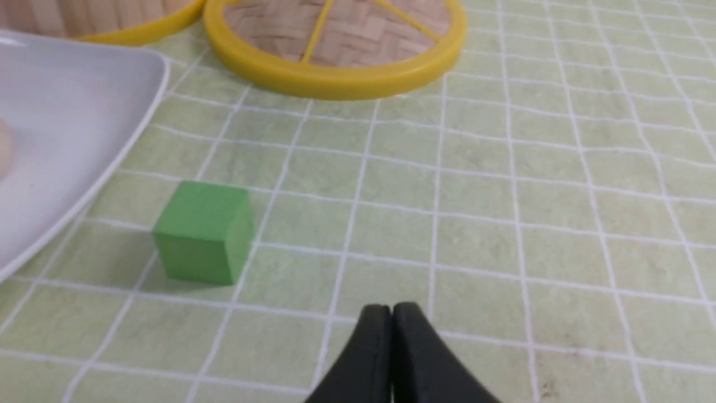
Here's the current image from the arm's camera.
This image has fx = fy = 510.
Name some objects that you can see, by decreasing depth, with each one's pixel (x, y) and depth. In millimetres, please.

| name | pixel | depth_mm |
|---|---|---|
| yellow woven basket | [323, 49] | 385 |
| white plate | [72, 111] | 336 |
| green cube | [205, 233] | 234 |

